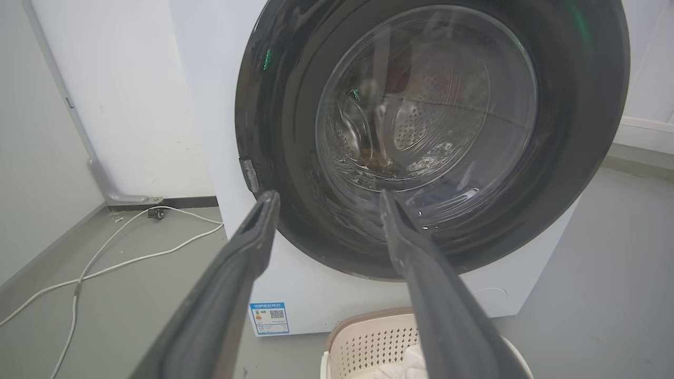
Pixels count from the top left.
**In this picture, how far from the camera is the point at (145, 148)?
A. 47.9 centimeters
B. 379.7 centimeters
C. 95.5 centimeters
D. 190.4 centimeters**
C. 95.5 centimeters

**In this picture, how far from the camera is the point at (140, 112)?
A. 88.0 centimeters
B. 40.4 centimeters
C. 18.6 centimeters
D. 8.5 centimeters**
A. 88.0 centimeters

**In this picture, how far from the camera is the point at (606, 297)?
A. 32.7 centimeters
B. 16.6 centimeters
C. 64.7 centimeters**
C. 64.7 centimeters

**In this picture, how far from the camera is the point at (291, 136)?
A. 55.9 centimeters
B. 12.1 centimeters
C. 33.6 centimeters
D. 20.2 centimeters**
C. 33.6 centimeters

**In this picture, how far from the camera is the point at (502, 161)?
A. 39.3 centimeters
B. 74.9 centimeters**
A. 39.3 centimeters

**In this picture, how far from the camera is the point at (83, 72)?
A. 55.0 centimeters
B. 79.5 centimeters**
B. 79.5 centimeters

